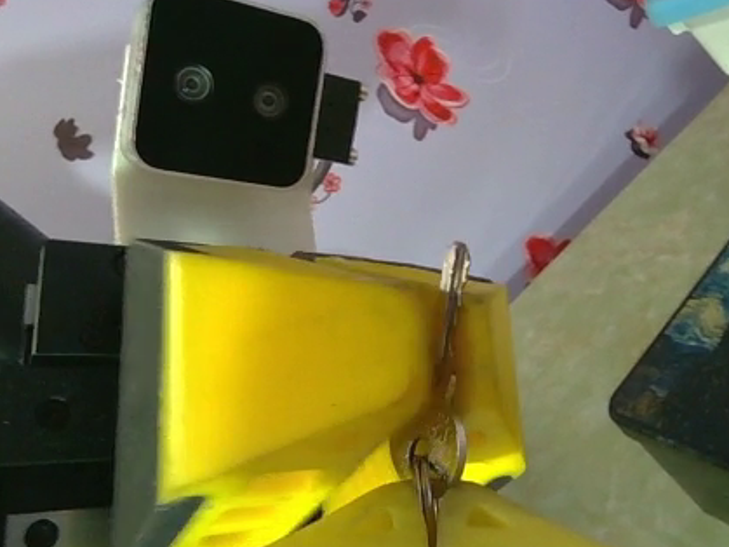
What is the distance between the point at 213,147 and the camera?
0.159 meters

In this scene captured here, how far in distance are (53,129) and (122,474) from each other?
0.633 m

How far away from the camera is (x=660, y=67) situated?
29.29 inches

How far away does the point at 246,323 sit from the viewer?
8.7 centimetres

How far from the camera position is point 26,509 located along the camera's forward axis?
136mm

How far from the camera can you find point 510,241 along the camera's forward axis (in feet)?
2.486

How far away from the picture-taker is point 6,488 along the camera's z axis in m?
0.135

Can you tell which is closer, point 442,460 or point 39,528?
point 442,460

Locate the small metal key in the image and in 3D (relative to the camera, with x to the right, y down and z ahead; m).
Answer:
[451, 331], at (0.012, 0.008, 0.089)

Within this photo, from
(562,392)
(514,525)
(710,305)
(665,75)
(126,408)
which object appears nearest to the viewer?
(514,525)

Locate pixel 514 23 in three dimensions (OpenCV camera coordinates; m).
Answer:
(0.161, -0.269, 0.711)

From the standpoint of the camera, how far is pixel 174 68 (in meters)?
0.153

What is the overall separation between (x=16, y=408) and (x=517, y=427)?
9.6 cm

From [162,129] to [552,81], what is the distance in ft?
2.143

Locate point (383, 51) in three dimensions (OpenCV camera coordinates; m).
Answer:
(0.021, -0.230, 0.697)

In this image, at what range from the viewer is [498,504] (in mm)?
83

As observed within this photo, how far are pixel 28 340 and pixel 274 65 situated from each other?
3.16 inches

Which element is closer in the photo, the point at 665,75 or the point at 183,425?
the point at 183,425
